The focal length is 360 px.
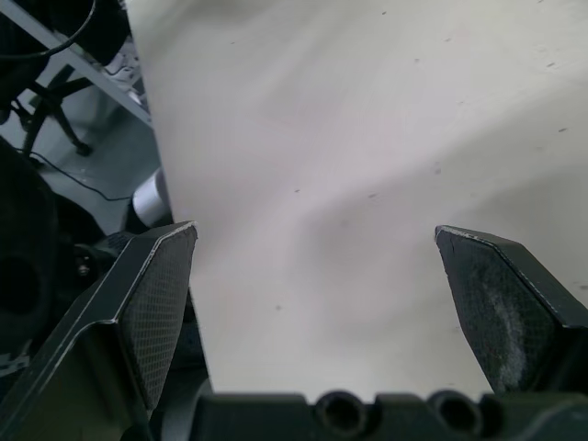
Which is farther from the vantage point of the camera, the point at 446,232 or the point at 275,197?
the point at 275,197

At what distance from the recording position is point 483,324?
0.258ft

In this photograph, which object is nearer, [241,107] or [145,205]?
[241,107]

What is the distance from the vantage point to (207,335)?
0.556 ft

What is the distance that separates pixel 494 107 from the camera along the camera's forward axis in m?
0.144

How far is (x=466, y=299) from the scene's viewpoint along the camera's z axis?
3.40 inches

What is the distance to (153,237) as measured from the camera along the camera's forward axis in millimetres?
79

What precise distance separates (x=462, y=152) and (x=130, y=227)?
0.370 m

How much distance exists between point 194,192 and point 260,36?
0.361 ft

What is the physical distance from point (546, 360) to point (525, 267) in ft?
0.056

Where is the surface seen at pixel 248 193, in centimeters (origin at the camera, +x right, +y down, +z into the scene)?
(-2.4, -1.4, 18.9)

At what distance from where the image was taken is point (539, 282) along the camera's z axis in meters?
0.066

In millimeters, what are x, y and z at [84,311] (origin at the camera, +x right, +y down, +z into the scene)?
(-35, 15, 60)

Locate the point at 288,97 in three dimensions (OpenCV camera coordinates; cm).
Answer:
(-0.3, -6.8, 19.9)

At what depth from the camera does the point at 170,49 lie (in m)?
0.273

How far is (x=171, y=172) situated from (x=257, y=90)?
0.243ft

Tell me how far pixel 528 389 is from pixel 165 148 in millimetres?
228

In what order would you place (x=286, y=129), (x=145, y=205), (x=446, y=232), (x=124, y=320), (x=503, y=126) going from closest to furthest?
(x=124, y=320) → (x=446, y=232) → (x=503, y=126) → (x=286, y=129) → (x=145, y=205)

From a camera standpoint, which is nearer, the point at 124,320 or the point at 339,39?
the point at 124,320

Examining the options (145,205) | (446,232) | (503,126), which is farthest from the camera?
(145,205)

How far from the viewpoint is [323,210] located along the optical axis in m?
0.163

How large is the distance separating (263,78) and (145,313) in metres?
0.179

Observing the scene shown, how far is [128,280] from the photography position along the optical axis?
0.216ft
